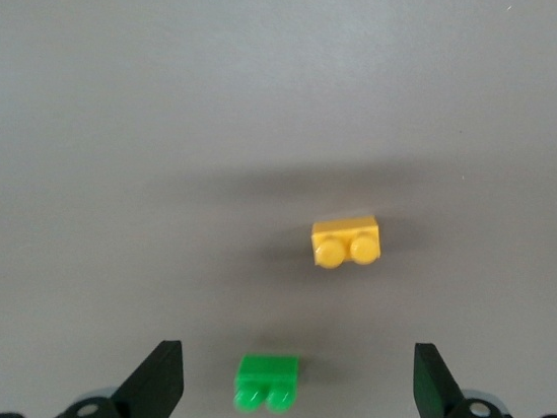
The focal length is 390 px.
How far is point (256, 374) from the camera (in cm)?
41.5
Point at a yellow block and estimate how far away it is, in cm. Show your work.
Position in the image: (347, 244)
Endpoints: (313, 246), (379, 238)
Size in the image = √((379 - 313)² + (246 - 238)²) = 66 px
Actual size ≈ 6.2 cm
Distance = focal length · actual size / size in the image = 390 · 6.2 / 66 = 36.6 cm
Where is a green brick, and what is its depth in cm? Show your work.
Position in the image: (268, 381)
Endpoints: (234, 382), (297, 384)
Size in the image = √((297 - 234)² + (384 - 382)²) = 63 px
Actual size ≈ 6.6 cm
Distance = focal length · actual size / size in the image = 390 · 6.6 / 63 = 40.9 cm
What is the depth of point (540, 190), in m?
0.40
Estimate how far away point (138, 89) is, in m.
0.37
